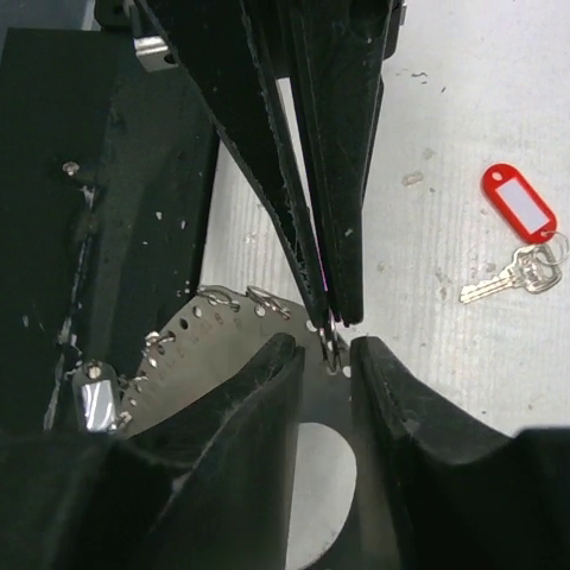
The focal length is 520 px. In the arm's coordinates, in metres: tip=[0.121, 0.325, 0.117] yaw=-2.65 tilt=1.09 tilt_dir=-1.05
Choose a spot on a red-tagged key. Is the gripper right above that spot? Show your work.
Red-tagged key: at (519, 204)
Spot straight below the gripper: (342, 368)
Gap right in the picture ~ 0.094 m
Gap up in the picture ~ 0.085 m
Picture right, in the arm's axes = (cos(yaw), sin(yaw)) = (cos(-2.65), sin(-2.65)) = (-0.882, -0.472)
Picture up, in the arm's axes = (-sin(yaw), cos(yaw)) = (0.472, -0.882)
Move = gap right * picture right + gap up * picture up = 0.094 * (-0.882, -0.472) + 0.085 * (0.472, -0.882) = (-0.043, -0.119) m
Target = tip + move = (0.121, 0.325) + (-0.043, -0.119) = (0.078, 0.206) m
Distance to move = sqrt((-0.043)**2 + (-0.119)**2) = 0.127 m
Lined up (within 0.02 m)? 0.127 >= 0.02, so no
